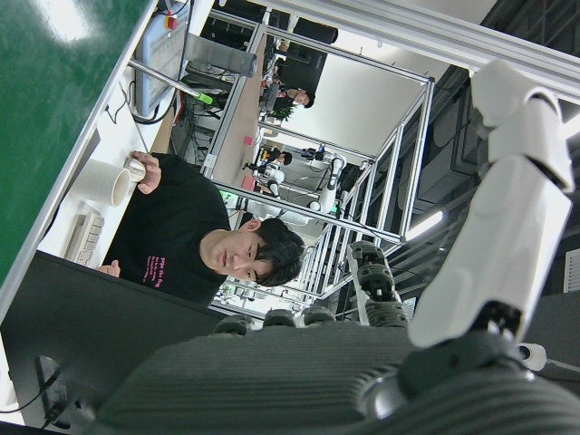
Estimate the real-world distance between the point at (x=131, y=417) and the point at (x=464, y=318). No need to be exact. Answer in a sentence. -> A straight line from the point at (x=131, y=417) to the point at (x=464, y=318) would be 62 mm long.
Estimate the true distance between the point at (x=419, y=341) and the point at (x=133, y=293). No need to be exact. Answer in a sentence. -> Taking depth into account, the point at (x=419, y=341) and the point at (x=133, y=293) are 462 mm apart.
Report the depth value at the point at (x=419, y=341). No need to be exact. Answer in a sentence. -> Along the camera's viewing axis, the point at (x=419, y=341) is 79 mm out.
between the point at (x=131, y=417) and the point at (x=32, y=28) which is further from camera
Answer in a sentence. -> Between the point at (x=131, y=417) and the point at (x=32, y=28), the one lying at greater depth is the point at (x=32, y=28).
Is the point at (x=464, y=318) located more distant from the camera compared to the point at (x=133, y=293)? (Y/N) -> N
